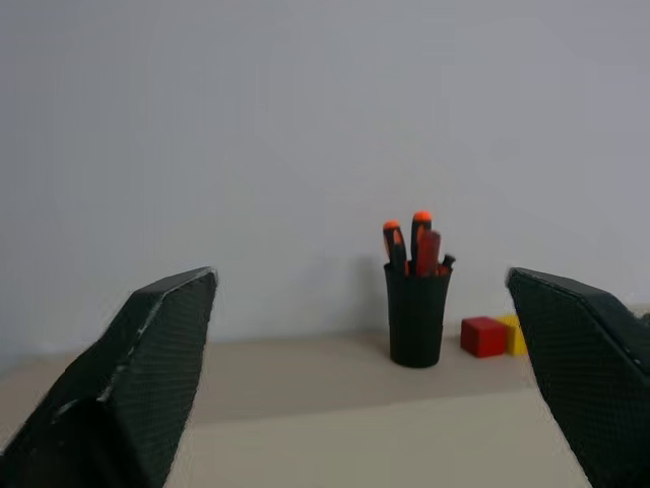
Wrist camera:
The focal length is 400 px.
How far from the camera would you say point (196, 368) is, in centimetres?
~8.8 centimetres
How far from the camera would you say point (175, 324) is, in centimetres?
~7.6 centimetres
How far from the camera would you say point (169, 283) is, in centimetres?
~8.2 centimetres
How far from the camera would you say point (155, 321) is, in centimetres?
~6.8 centimetres
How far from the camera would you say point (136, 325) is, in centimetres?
~6.5 centimetres
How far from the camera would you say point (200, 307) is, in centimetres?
~9.2 centimetres
